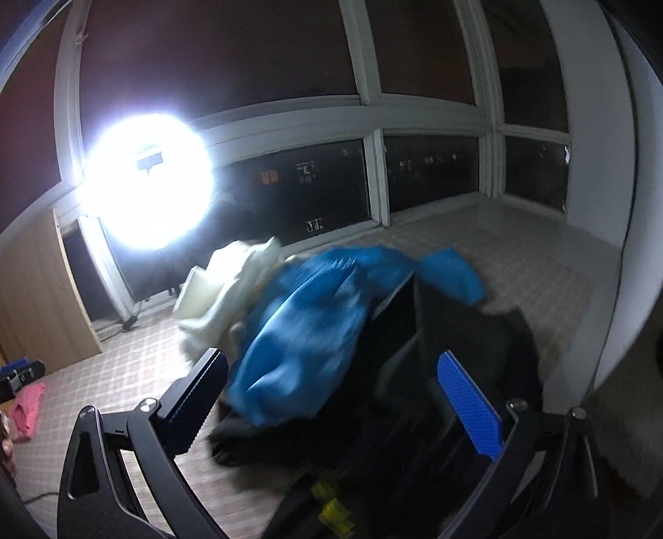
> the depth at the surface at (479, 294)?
0.455 meters.
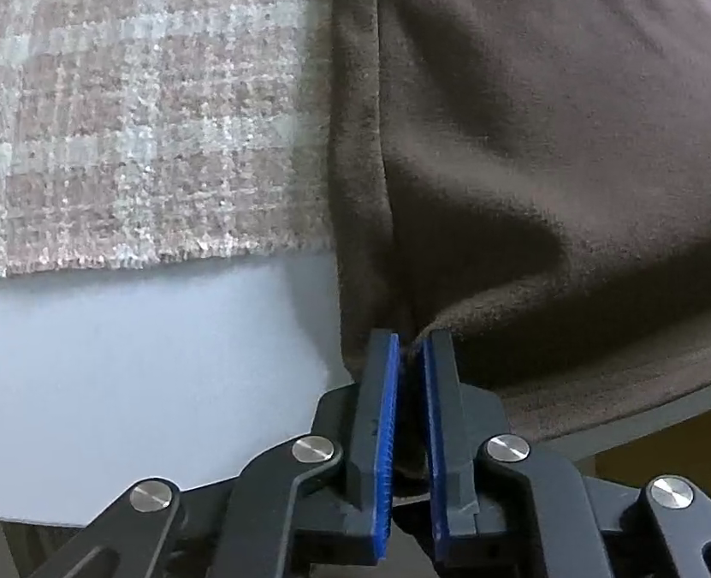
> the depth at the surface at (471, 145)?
0.133 meters.
